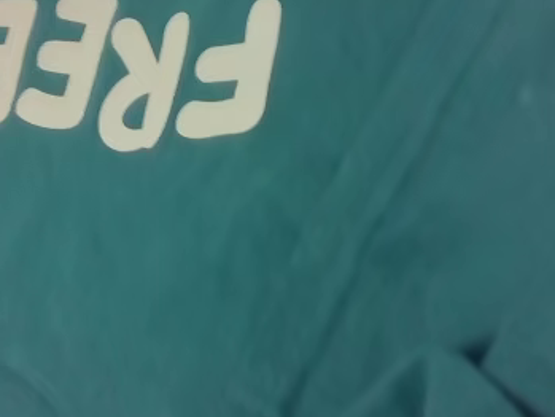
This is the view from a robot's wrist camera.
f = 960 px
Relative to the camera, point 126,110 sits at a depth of 33.0 cm.
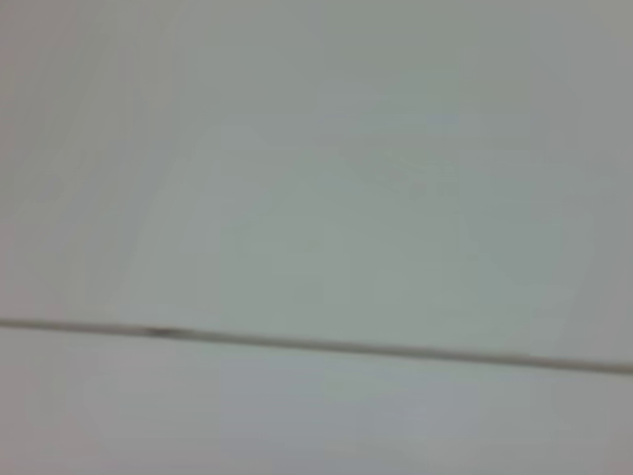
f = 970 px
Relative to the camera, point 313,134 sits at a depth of 38.8 cm.
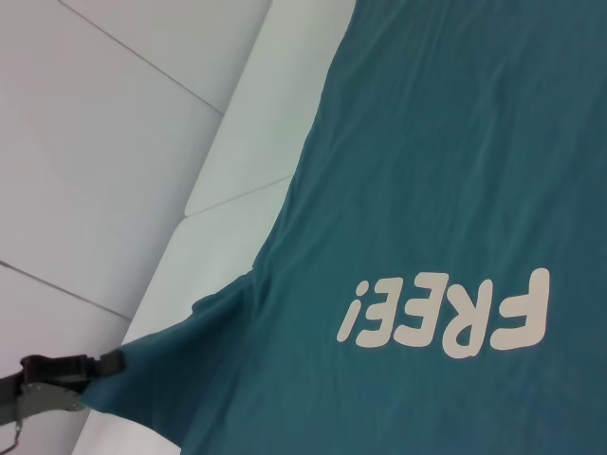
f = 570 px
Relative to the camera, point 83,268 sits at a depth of 84.5 cm.
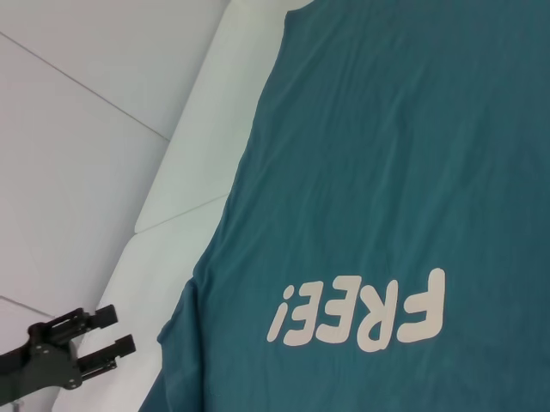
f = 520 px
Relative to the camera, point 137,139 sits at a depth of 95.8 cm.
